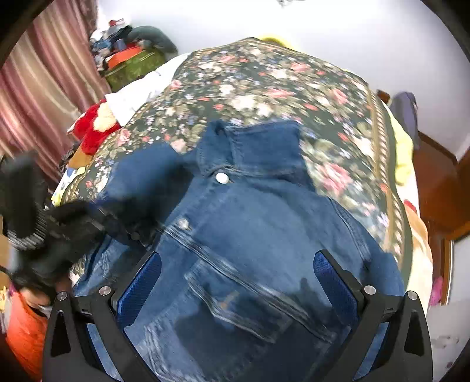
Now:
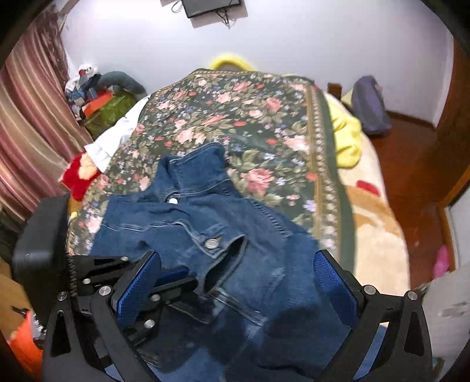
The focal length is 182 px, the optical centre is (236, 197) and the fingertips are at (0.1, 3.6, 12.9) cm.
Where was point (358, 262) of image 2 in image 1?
[410, 283]
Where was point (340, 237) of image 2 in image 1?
[403, 258]
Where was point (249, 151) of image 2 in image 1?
[325, 141]
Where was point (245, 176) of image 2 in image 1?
[320, 168]
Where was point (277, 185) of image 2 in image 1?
[354, 188]
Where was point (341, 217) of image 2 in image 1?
[404, 237]
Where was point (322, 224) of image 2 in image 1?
[392, 241]
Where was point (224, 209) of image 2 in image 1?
[299, 203]
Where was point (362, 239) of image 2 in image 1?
[416, 262]
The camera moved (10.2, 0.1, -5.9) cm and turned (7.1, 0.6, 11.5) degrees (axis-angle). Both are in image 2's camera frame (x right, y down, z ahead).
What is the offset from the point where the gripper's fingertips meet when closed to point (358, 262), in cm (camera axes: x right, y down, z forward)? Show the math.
Same point in image 1: (410, 283)
Lens distortion: too large to triangulate
Depth ≈ 18.9 cm
Right of the camera ≈ 16.2 cm
Down from the camera ≈ 8.6 cm
From the fingertips = (right, down, depth) - fingertips = (16.2, 8.6, 18.9) - (0.1, 3.6, 12.9) = (16.1, 5.0, 6.0) cm
Would the fingertips close on that exact spot? no
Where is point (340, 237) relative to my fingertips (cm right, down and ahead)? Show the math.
Same point in image 1: (403, 258)
Lens distortion: too large to triangulate
Depth ≈ 21.2 cm
Right of the camera ≈ 14.0 cm
Down from the camera ≈ 5.4 cm
From the fingertips = (right, down, depth) - fingertips = (14.0, 5.4, 21.2) - (0.1, 3.6, 12.9) = (13.9, 1.8, 8.3) cm
Would the fingertips close on that exact spot? no
